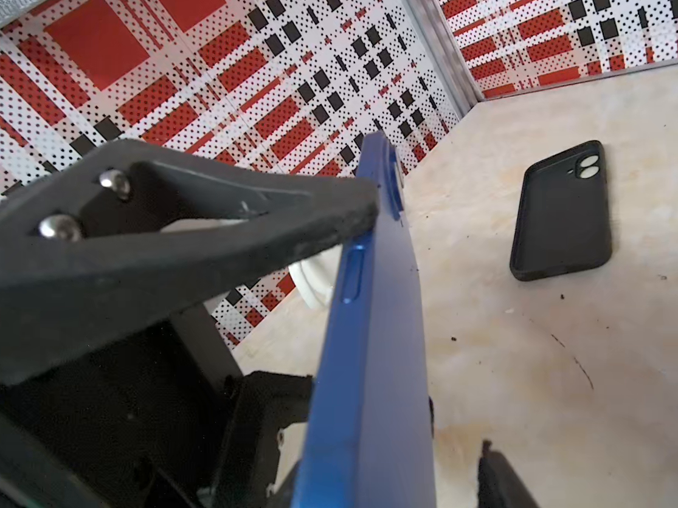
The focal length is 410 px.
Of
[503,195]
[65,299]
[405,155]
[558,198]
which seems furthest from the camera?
[405,155]

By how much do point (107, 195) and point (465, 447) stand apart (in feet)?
0.737

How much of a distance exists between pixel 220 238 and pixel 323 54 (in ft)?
1.918

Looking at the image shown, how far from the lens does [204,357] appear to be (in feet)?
0.497

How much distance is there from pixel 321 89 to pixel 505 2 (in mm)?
281

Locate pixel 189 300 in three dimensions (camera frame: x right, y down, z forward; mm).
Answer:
(-29, 9, 87)

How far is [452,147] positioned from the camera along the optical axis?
0.574 metres

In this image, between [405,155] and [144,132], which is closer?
[144,132]

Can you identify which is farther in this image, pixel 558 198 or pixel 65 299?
pixel 558 198

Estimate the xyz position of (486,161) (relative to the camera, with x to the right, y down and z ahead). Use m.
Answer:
(0.182, -0.105, 0.477)

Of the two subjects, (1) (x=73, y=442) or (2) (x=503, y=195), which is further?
(2) (x=503, y=195)

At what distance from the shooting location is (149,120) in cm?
53.6

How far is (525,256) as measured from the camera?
31.6 cm

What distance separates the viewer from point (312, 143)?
619 mm

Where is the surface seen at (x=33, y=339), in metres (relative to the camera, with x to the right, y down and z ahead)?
(-0.053, 0.014, 0.081)

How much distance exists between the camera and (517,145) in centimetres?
45.7

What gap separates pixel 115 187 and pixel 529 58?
62.3 cm

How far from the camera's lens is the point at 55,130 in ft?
1.652

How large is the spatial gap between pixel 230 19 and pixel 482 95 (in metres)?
0.409

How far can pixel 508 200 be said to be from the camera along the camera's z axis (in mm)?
392

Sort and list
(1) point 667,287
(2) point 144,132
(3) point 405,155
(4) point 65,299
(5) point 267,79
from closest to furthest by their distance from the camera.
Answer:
(4) point 65,299
(1) point 667,287
(2) point 144,132
(5) point 267,79
(3) point 405,155

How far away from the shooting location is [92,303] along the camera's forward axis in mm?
82

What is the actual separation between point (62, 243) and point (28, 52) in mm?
520
